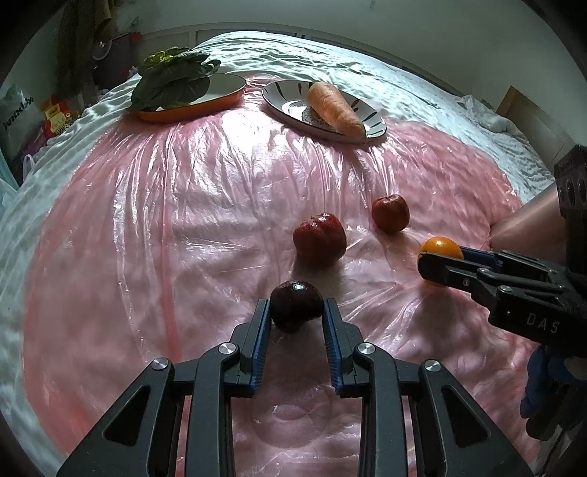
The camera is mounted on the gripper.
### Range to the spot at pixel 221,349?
7.6 centimetres

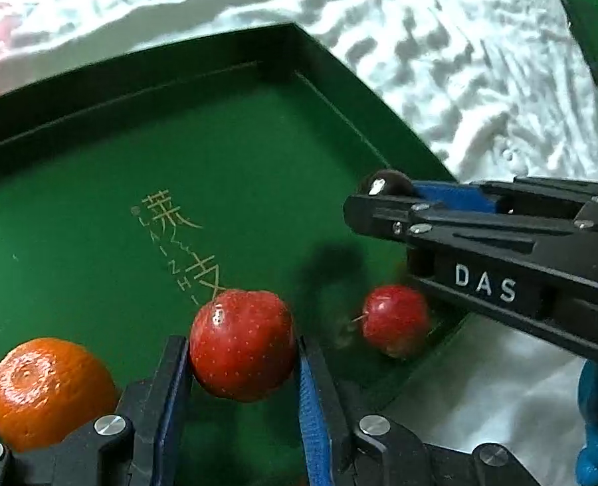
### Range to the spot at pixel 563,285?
8.1 centimetres

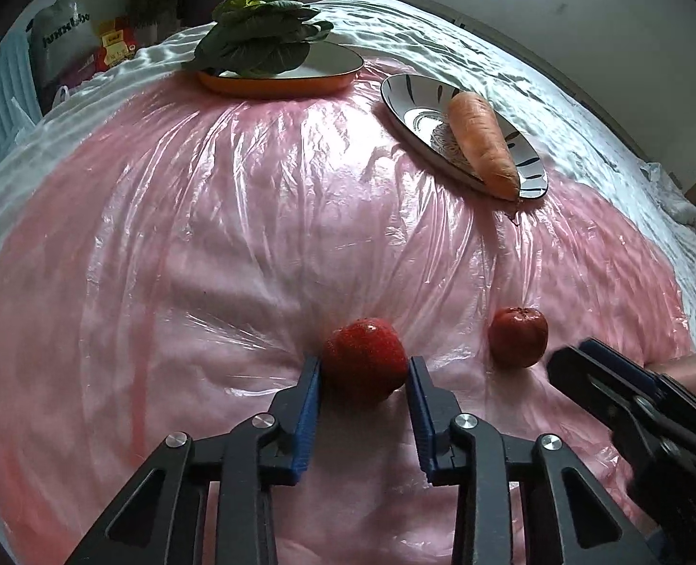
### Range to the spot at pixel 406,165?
18.5 centimetres

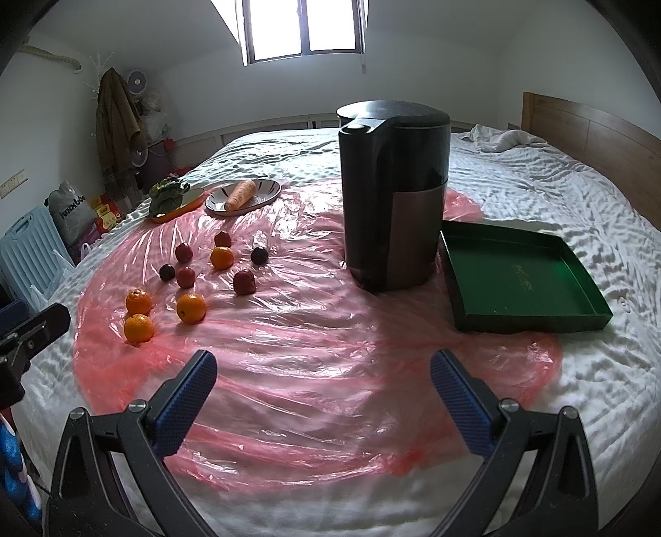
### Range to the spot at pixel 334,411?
18.8 centimetres

